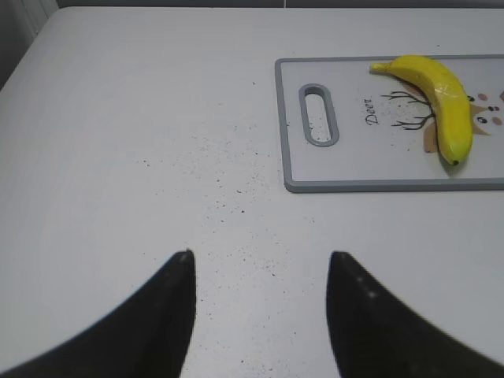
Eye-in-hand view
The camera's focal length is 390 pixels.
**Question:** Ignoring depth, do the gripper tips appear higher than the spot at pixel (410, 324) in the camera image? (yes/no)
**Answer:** Yes

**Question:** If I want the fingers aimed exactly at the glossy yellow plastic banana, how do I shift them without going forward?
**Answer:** Right: 8.5 in and up: 0.5 in

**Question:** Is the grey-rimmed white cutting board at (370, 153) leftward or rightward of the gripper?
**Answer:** Right

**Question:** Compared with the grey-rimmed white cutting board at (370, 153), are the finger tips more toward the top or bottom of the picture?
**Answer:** Bottom

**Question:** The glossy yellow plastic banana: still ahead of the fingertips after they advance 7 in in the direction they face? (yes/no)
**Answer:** Yes

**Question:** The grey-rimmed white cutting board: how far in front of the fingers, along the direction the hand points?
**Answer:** 12.3 in

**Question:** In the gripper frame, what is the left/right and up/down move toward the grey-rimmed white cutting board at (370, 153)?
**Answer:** Right: 4.9 in and down: 2.1 in

